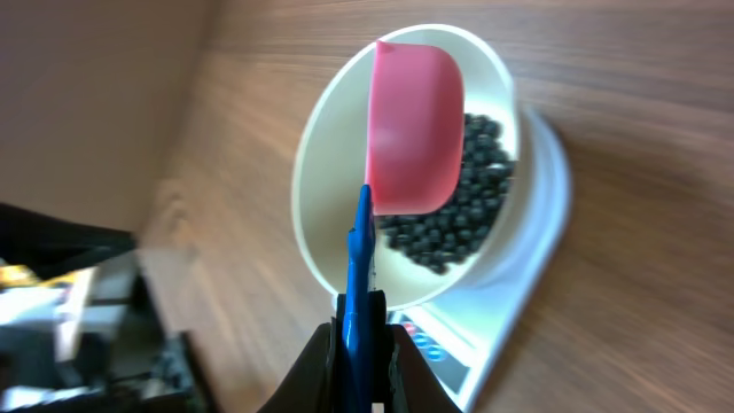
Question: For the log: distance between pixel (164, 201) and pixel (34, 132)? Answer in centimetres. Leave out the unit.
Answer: 25.9

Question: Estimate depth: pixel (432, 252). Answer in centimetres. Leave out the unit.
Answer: 24.8

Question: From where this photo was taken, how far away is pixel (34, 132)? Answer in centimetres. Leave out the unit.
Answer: 71.3

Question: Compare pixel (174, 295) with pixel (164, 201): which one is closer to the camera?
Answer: pixel (174, 295)

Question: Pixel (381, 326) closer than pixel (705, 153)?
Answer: yep

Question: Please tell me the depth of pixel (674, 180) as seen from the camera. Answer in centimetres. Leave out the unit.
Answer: 20.1

